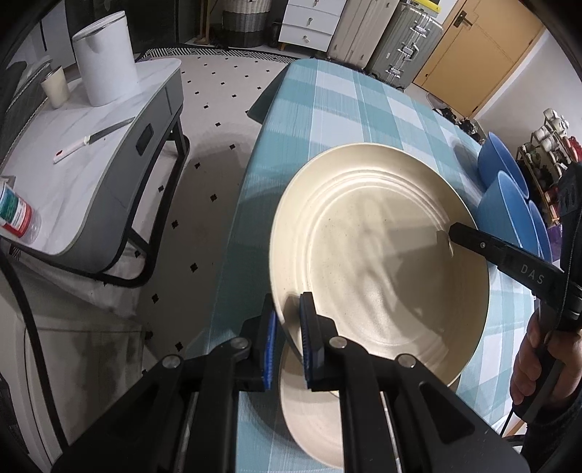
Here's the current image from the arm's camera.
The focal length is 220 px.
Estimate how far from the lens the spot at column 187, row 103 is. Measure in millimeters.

811 mm.

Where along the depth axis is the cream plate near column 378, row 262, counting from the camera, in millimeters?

162 mm.

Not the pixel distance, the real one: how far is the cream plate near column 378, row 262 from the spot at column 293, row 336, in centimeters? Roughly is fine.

9 cm.

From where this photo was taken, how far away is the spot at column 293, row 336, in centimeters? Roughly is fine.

11 cm.

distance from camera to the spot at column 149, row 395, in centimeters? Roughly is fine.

5 cm.

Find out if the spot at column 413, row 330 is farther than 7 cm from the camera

Yes.

